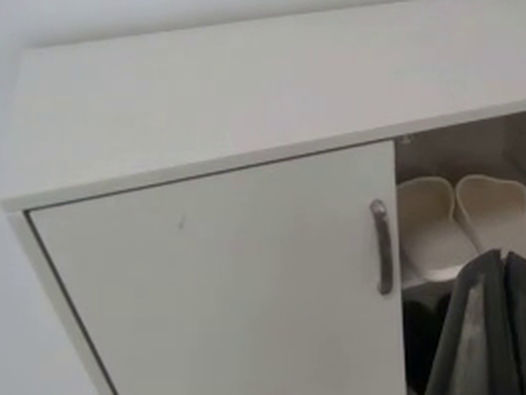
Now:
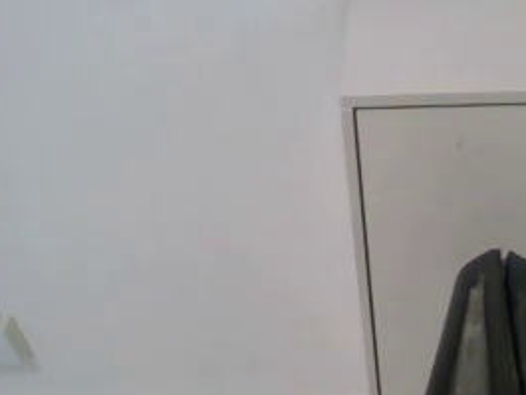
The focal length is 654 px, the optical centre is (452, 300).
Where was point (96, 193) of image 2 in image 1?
out of view
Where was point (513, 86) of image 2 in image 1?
[224, 147]
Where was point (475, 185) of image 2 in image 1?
[212, 264]
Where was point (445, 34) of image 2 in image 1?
[143, 90]
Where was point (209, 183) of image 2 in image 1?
out of view
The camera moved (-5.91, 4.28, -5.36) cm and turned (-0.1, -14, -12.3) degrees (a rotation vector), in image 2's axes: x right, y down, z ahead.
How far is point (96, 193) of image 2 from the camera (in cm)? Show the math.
Match in image 1: out of view, so can't triangulate
Depth ~ 76.0 cm
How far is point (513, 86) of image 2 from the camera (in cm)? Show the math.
Match in image 1: (224, 147)
Lens distortion: small
With the camera's turn undone = (224, 147) rotated by (0.1, 14, 12.3) degrees = (427, 126)
Parallax in x = 427 - 513 = -86 px
Pixels from centre = 427 - 452 = -25 px
Depth = (focal length * move right - pixels from centre * move ahead) / parallax = (654 * (-5.91) - (-25) * (-5.36)) / (-86) = (-3865.14 - 134) / (-86) = -3999.14 / (-86) = 46.5 cm
